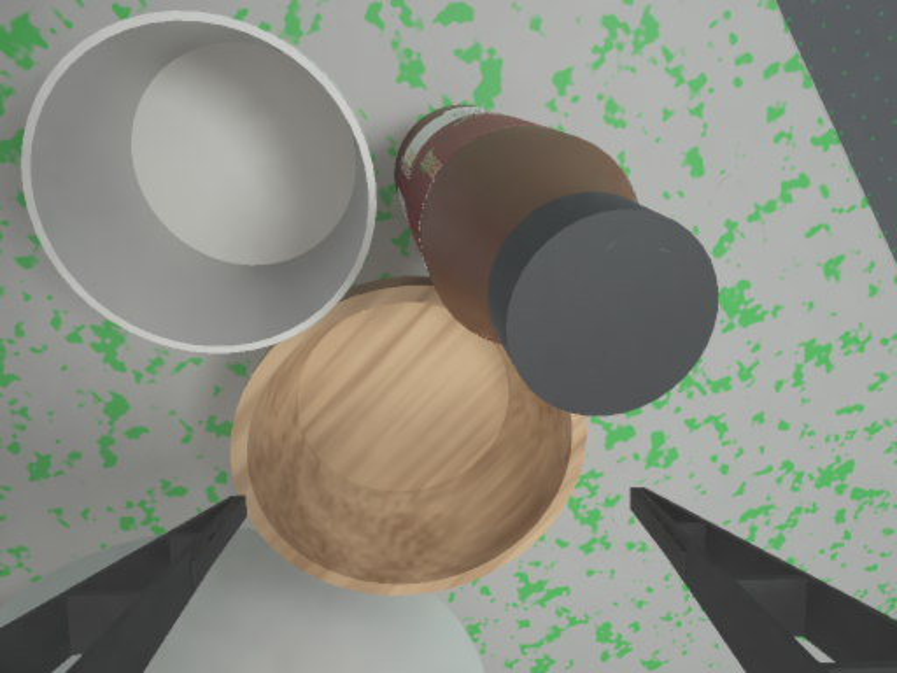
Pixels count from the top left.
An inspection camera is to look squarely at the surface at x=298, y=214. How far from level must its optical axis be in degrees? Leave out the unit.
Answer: 90
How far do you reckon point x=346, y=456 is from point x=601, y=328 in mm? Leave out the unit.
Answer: 163
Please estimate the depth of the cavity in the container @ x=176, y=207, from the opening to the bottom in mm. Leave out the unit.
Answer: 62
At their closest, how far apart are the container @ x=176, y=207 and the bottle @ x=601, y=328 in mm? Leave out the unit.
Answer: 8
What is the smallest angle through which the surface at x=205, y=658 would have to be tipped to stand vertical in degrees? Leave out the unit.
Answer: 2
